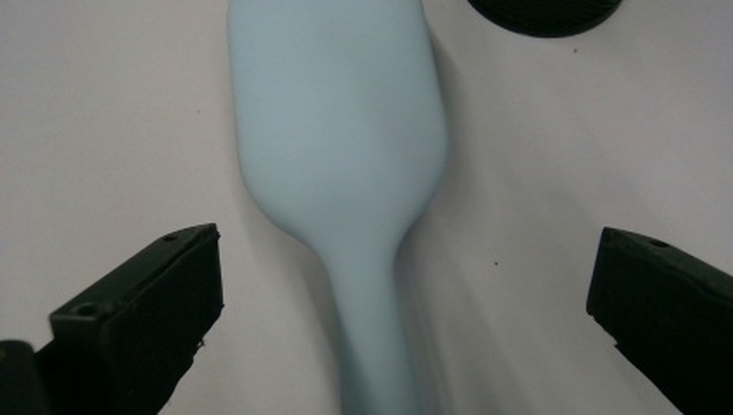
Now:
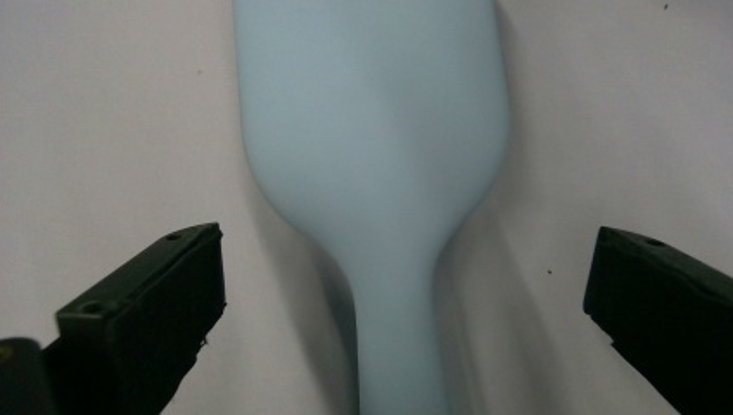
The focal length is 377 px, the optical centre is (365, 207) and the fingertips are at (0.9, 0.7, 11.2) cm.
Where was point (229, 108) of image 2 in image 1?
[224, 138]
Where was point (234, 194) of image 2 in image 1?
[229, 208]
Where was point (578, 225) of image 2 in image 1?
[522, 223]
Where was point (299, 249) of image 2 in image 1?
[284, 250]
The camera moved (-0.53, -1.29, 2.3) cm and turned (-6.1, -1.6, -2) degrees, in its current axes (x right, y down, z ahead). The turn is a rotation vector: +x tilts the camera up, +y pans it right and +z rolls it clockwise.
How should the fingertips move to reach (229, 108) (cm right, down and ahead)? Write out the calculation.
Same point in image 1: (224, 138)
Lens distortion: small
Corrected for the turn = (224, 138) rotated by (6.1, 1.6, 2) degrees = (236, 92)
Parallax in y = 92 − 108 = -16 px
Pixels from centre = 92 − 207 = -115 px
Depth = (focal length × move down − pixels from centre × move ahead) ÷ parallax = (377 × (-1.29) − (-115) × 2.3) ÷ (-16) = (-486.33 − (-264.5)) ÷ (-16) = -221.83 ÷ (-16) = 13.9 cm
Right of the camera = (x − centre x) × depth ÷ focal length = (229 − 365) × 13.9 ÷ 377 = -5.0 cm
Down from the camera = (y − centre y) × depth ÷ focal length = (108 − 207) × 13.9 ÷ 377 = -3.7 cm
From the fingertips = (right, down, depth) − fingertips = (-5.0, -3.7, 13.9) − (0.9, 0.7, 11.2) = (-5.9, -4.4, 2.7) cm
Between the fingers? no
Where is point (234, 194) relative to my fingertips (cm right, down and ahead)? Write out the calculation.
Same point in image 1: (229, 208)
Lens distortion: small
Corrected for the turn = (229, 208) rotated by (6.1, 1.6, 2) degrees = (241, 163)
Parallax in y = 163 − 194 = -31 px
Pixels from centre = 163 − 207 = -44 px
Depth = (focal length × move down − pixels from centre × move ahead) ÷ parallax = (377 × (-1.29) − (-44) × 2.3) ÷ (-31) = (-486.33 − (-101.2)) ÷ (-31) = -385.13 ÷ (-31) = 12.4 cm
Right of the camera = (x − centre x) × depth ÷ focal length = (234 − 365) × 12.4 ÷ 377 = -4.3 cm
Down from the camera = (y − centre y) × depth ÷ focal length = (194 − 207) × 12.4 ÷ 377 = -0.4 cm
From the fingertips = (right, down, depth) − fingertips = (-4.3, -0.4, 12.4) − (0.9, 0.7, 11.2) = (-5.2, -1.1, 1.2) cm
Between the fingers? no
